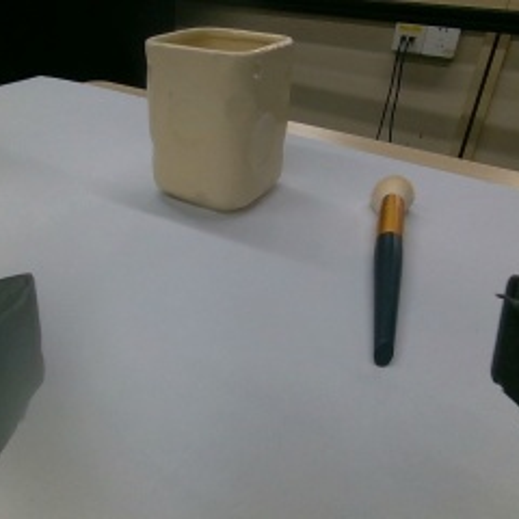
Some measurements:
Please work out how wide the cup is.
3.7 inches
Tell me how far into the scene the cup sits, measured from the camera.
10.9 inches
